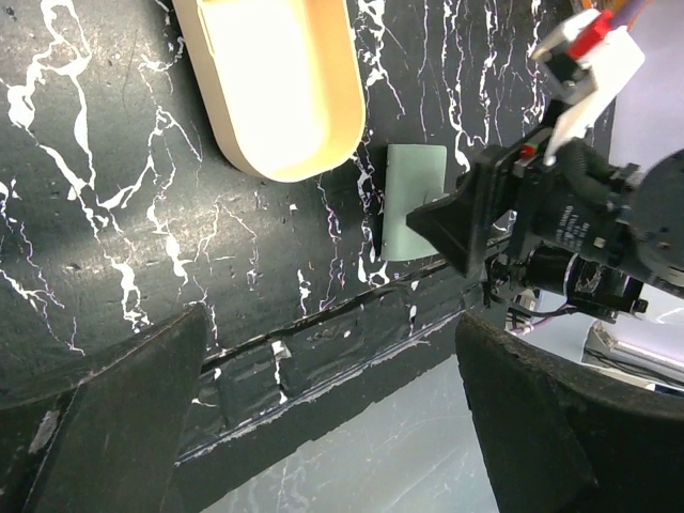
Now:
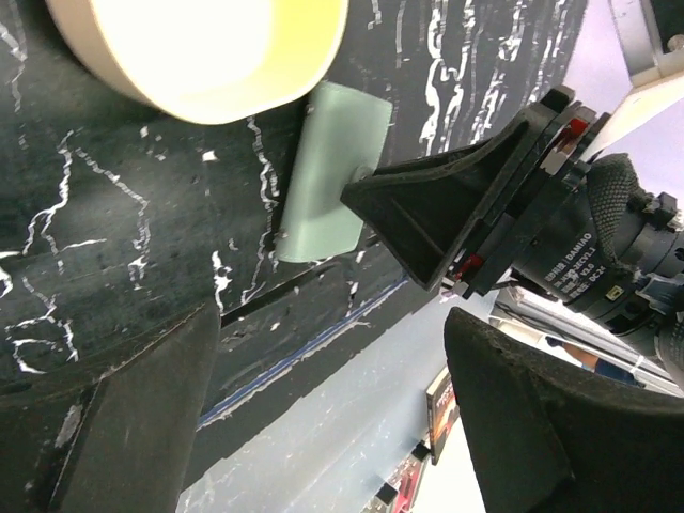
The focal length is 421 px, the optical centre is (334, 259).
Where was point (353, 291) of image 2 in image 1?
[412, 314]
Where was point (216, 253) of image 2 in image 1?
[300, 271]
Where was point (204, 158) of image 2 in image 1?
[290, 208]
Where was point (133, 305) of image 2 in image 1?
[248, 300]
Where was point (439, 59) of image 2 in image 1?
[462, 131]
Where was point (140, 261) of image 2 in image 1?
[253, 272]
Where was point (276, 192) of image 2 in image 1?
[339, 231]
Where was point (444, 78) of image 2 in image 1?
[469, 144]
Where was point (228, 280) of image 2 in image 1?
[308, 291]
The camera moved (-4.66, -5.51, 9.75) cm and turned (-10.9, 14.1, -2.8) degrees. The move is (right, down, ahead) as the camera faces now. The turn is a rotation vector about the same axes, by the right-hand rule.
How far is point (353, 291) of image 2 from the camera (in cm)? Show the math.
Same point in image 1: (412, 314)
Lens distortion: small
Corrected for the turn = (412, 314) rotated by (10.9, -14.1, 2.8) degrees = (306, 234)
Shift in y = 234 - 291 = -57 px
Pixels from centre = 234 - 259 = -25 px
Depth = (focal length × move down - pixels from centre × move ahead) / shift = (421 × (-5.51) - (-25) × 9.75) / (-57) = (-2319.71 - (-243.75)) / (-57) = -2075.96 / (-57) = 36.4 cm
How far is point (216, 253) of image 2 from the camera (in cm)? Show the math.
Same point in image 1: (300, 271)
Lens distortion: small
Corrected for the turn = (300, 271) rotated by (10.9, -14.1, 2.8) degrees = (191, 184)
Shift in y = 184 - 253 = -69 px
Pixels from centre = 184 - 259 = -75 px
Depth = (focal length × move down - pixels from centre × move ahead) / shift = (421 × (-5.51) - (-75) × 9.75) / (-69) = (-2319.71 - (-731.25)) / (-69) = -1588.46 / (-69) = 23.0 cm
